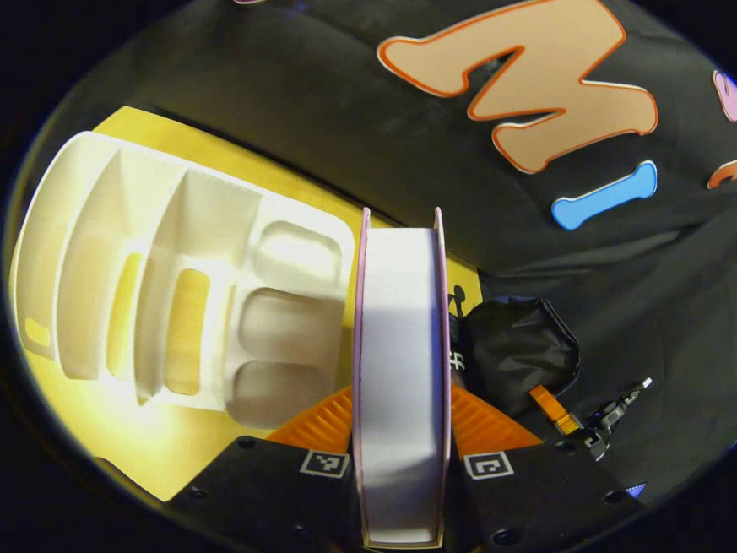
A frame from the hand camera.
Q: If I'm looking through this camera, how far away is the point at (x=452, y=432)?
[A] 125 mm [B] 87 mm
A: [B]
Q: Depth reading at the point at (x=562, y=129)?
[A] 247 mm [B] 115 mm [C] 527 mm [D] 54 mm
A: [A]
Q: Work out how far the point at (x=434, y=415) is from the camera's viewpoint.
[A] 91 mm [B] 44 mm
A: [A]
